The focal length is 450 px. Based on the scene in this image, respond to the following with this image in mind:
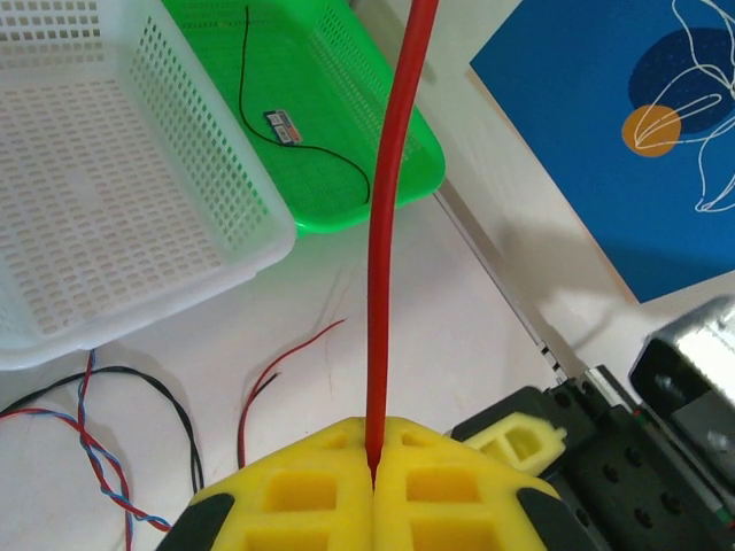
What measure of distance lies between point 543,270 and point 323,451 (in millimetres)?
687

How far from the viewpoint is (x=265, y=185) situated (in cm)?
43.2

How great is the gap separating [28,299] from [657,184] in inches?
26.77

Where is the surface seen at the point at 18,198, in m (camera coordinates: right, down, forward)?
(-0.326, -0.072, 0.418)

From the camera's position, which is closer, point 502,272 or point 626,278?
point 626,278

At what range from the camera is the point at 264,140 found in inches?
22.69

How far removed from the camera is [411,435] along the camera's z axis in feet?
0.271

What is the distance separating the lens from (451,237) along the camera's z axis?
0.675 metres

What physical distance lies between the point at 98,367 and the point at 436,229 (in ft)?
1.509

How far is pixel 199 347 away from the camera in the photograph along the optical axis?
1.466 ft

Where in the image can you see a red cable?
(385, 230)

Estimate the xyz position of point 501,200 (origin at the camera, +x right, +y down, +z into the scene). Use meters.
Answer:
(0.208, -0.117, 0.705)

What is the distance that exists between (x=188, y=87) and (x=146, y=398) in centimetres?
30.7

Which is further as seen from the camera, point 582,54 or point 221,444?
point 582,54

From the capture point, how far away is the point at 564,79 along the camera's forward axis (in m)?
0.571

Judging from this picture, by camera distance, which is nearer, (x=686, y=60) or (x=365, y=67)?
(x=686, y=60)

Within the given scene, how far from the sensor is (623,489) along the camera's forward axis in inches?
6.17

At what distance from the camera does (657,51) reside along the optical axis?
0.493m
